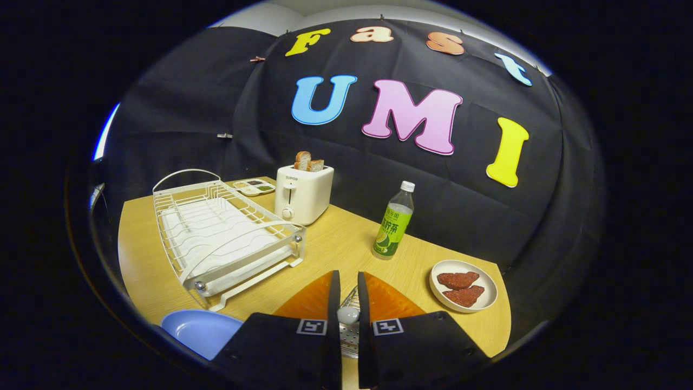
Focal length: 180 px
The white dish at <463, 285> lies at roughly 11.8 inches from the camera.
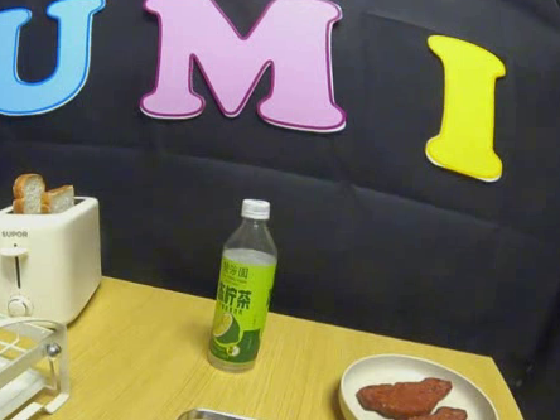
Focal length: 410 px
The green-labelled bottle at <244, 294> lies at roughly 16.5 inches from the camera.
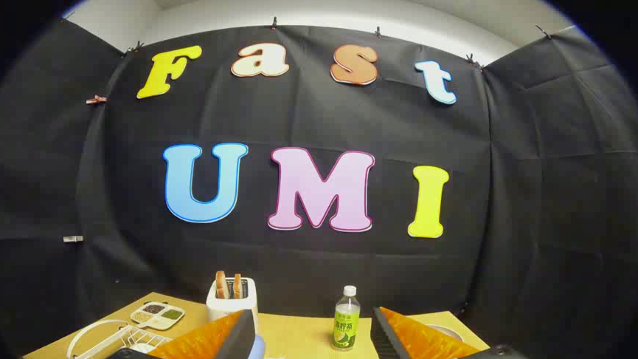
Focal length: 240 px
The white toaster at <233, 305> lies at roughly 16.5 inches from the camera.
